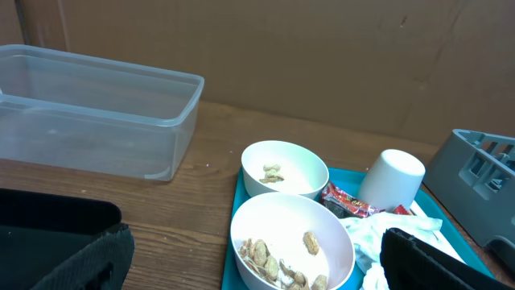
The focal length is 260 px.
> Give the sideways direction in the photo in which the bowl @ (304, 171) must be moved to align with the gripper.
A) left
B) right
A)
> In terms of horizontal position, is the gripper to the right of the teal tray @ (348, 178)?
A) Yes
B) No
B)
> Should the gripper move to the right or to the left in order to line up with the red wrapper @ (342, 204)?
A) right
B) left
A)
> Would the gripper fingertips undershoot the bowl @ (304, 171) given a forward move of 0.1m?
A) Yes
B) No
A)
